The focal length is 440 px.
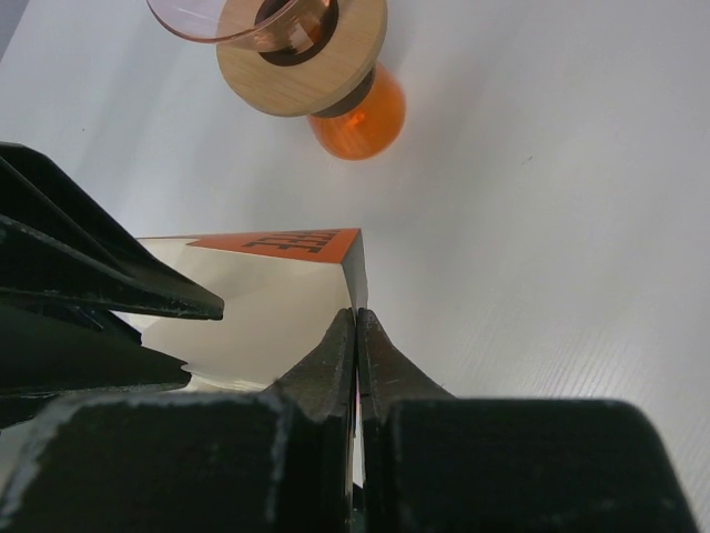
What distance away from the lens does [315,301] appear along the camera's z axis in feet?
0.52

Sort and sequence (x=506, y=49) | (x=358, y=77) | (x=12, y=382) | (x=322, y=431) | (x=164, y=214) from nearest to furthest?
(x=322, y=431) → (x=12, y=382) → (x=358, y=77) → (x=506, y=49) → (x=164, y=214)

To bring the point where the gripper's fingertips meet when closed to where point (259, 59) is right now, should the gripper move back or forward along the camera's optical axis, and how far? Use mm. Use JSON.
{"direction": "forward", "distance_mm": 135}

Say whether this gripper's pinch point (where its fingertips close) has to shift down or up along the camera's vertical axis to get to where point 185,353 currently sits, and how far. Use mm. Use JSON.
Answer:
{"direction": "down", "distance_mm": 20}

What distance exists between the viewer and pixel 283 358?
0.17 m

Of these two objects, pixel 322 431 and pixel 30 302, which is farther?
pixel 30 302

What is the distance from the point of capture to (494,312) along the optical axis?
353 millimetres

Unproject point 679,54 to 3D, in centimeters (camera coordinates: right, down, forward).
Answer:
(24.9, -16.7, 33.5)

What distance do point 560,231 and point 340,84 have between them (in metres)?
0.21

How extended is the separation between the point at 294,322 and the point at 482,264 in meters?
0.23

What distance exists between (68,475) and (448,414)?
0.091 feet

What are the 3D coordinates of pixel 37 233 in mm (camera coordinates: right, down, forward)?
(-74, -8, 98)

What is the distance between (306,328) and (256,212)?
0.29 meters

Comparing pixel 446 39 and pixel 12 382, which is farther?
pixel 446 39

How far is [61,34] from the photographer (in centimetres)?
55.6

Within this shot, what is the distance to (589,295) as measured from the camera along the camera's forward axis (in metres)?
0.33

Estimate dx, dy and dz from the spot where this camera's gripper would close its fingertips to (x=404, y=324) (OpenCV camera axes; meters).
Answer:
(0.039, 0.031, 0.224)

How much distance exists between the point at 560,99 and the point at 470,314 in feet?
0.64

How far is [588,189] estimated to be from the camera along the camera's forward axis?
1.124 ft

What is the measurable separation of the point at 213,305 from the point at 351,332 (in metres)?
0.06

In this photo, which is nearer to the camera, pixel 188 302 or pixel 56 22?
pixel 188 302

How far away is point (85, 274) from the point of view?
109 mm

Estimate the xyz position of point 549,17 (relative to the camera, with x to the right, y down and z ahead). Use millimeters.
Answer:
(163, -217, 369)

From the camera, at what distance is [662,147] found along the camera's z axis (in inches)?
13.01

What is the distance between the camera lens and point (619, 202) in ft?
1.10

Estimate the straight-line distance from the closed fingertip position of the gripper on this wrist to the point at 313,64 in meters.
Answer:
0.19

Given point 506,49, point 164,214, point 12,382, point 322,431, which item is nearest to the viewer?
point 322,431
